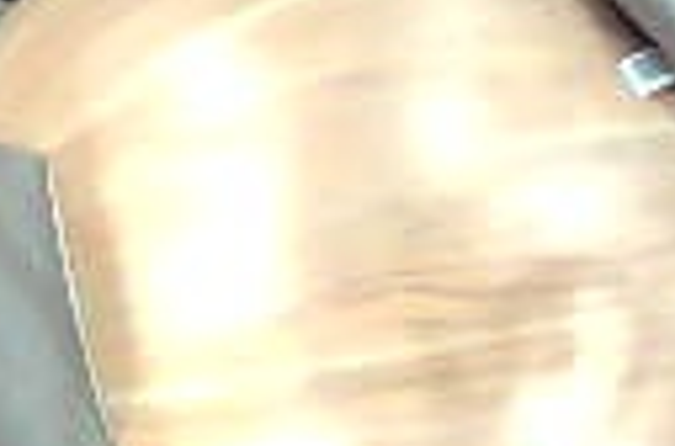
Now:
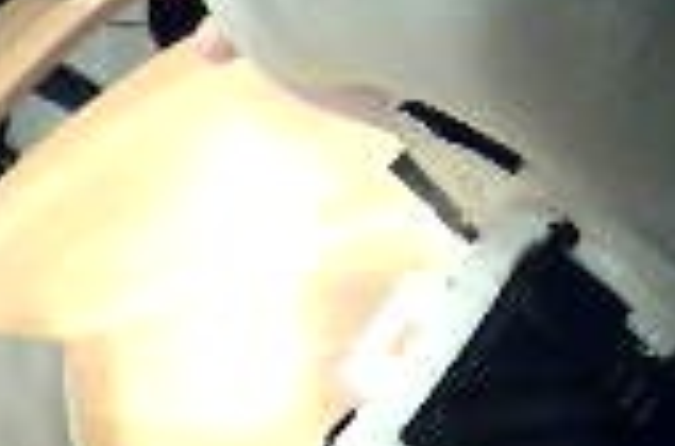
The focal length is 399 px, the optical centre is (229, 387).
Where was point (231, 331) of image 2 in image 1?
[219, 84]
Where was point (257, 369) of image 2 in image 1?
[250, 108]
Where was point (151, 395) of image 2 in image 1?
[141, 169]
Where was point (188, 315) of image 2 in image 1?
[175, 84]
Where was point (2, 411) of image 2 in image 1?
out of view
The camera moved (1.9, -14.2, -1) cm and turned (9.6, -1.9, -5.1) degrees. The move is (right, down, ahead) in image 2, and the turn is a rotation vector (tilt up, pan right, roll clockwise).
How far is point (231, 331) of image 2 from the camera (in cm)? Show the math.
Match in image 1: (219, 84)
Lens distortion: too large to triangulate
Estimated depth ≈ 30.3 cm
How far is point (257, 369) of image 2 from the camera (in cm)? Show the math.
Match in image 1: (250, 108)
Lens distortion: too large to triangulate
Estimated depth ≈ 29.1 cm
